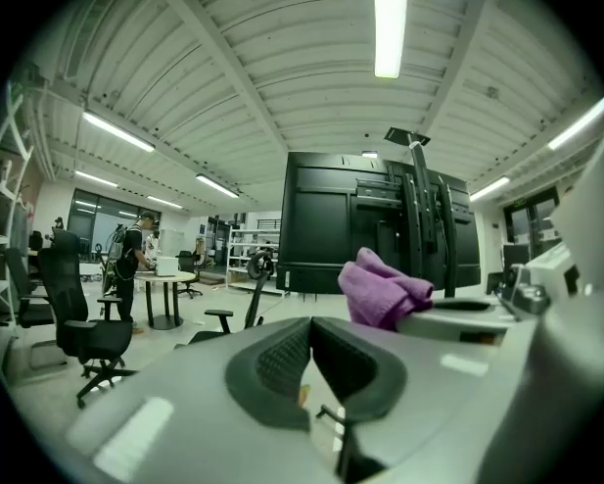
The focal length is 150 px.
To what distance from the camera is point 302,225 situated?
2.056ft

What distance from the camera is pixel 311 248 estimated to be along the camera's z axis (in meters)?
0.608

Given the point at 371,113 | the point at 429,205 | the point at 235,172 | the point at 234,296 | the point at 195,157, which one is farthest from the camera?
the point at 234,296

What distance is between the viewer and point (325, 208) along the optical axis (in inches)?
24.92

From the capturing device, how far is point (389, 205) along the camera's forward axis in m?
0.533

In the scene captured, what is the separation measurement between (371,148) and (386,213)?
2.090 m

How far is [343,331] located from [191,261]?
4.414 m

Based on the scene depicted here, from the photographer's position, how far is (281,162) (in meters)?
2.602

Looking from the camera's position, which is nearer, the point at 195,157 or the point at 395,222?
the point at 395,222

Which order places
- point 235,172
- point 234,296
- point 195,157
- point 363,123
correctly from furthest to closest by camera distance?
point 234,296, point 235,172, point 195,157, point 363,123

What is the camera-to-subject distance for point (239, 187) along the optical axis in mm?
3474

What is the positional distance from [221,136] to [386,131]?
2.433 m

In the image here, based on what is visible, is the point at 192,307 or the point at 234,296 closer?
the point at 192,307

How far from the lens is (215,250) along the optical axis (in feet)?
14.733

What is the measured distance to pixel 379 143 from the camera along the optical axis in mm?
1864

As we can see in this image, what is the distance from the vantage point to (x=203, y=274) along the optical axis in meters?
4.304

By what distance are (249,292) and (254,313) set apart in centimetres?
349.6

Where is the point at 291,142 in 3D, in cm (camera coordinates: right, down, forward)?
(-17.7, -156.6, 207.6)

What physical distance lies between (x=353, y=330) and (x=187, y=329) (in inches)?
100.82

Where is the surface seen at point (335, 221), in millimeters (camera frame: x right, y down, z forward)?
(143, -87, 621)

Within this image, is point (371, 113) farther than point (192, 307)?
No

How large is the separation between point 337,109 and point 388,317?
215.2 cm

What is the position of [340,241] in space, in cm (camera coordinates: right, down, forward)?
(16.0, -0.2, 60.5)
